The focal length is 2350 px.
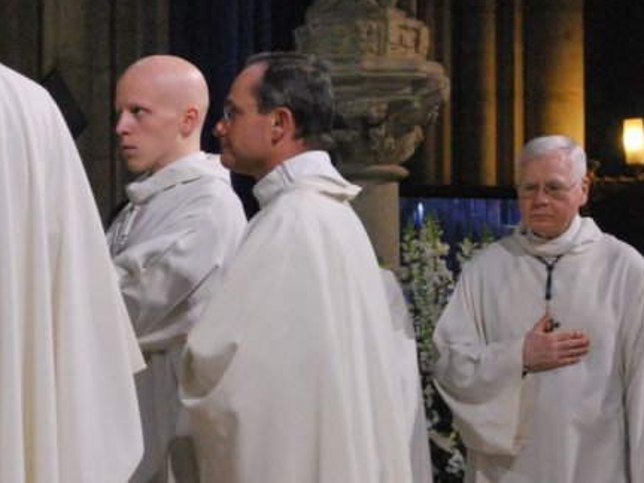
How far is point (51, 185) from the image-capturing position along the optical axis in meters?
4.40

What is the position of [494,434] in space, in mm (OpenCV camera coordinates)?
(469, 528, 6501)

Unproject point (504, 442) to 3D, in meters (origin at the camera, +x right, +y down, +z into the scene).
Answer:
(0.50, 0.55, 6.50)

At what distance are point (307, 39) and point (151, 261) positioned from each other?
5217 millimetres

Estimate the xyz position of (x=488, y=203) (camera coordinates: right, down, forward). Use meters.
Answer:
(0.78, -0.18, 11.19)

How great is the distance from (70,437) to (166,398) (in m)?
0.95

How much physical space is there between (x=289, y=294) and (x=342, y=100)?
18.2 feet

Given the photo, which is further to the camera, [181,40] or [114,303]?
[181,40]

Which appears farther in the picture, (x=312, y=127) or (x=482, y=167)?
(x=482, y=167)

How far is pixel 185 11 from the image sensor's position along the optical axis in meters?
8.91

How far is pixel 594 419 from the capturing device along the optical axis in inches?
259

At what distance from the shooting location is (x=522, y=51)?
572 inches

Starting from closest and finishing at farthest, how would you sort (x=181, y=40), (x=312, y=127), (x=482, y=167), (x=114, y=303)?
(x=114, y=303) → (x=312, y=127) → (x=181, y=40) → (x=482, y=167)

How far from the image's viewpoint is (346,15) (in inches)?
409

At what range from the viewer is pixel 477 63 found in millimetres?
14289

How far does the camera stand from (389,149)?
10691 mm

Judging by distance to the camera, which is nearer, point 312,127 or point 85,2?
point 312,127

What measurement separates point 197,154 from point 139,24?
13.1ft

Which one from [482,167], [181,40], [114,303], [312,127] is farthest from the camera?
[482,167]

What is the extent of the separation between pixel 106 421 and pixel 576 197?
8.63ft

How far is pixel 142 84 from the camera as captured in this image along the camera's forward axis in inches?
214

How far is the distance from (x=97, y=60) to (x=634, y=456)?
3.52 metres

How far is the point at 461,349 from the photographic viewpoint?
6595 mm
